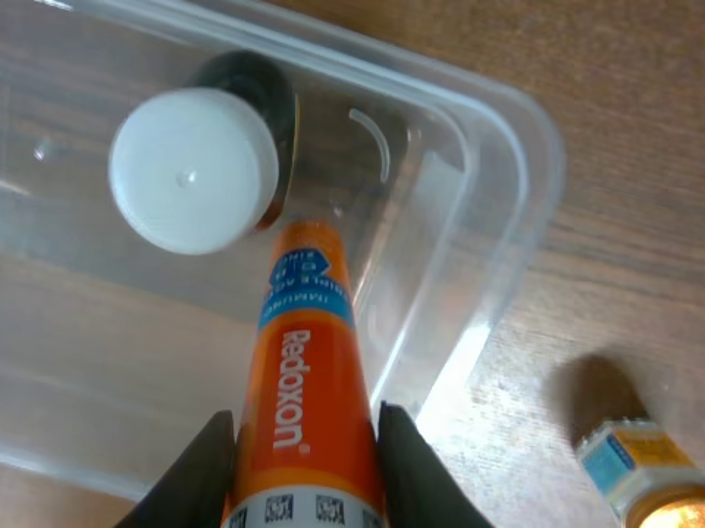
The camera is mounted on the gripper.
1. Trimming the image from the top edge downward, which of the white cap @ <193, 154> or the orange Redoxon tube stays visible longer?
the orange Redoxon tube
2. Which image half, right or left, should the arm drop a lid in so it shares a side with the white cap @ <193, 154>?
left
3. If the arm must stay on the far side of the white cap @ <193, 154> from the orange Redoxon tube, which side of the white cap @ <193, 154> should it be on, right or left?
left
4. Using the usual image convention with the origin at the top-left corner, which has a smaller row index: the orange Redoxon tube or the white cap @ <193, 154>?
the white cap
